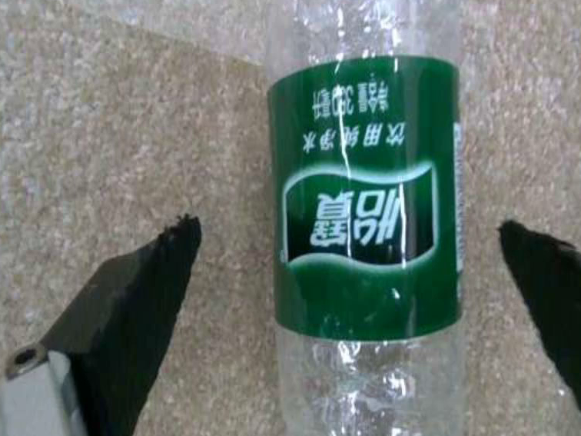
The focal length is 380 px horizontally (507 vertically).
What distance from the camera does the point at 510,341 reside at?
16.1 cm

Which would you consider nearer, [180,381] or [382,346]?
[382,346]

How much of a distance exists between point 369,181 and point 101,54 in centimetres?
12.1

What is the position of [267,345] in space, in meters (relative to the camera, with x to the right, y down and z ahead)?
(-0.009, 0.039, 0.151)

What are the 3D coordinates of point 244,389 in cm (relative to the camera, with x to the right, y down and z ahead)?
(-1.8, 5.1, 14.9)

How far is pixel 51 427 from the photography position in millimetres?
62

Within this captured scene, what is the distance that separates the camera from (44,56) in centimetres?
15.6

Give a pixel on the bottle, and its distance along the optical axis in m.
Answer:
[368, 208], 0.095 m

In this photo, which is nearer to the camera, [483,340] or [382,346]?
[382,346]

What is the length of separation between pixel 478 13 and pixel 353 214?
0.428 ft

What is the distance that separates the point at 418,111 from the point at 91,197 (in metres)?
0.125

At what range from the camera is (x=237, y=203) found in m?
0.156

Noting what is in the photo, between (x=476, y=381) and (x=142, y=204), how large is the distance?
152 millimetres

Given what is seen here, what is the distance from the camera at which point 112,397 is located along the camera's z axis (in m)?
0.078

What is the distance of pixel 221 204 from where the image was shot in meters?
0.156

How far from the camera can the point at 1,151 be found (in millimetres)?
151

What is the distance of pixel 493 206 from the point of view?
0.166m
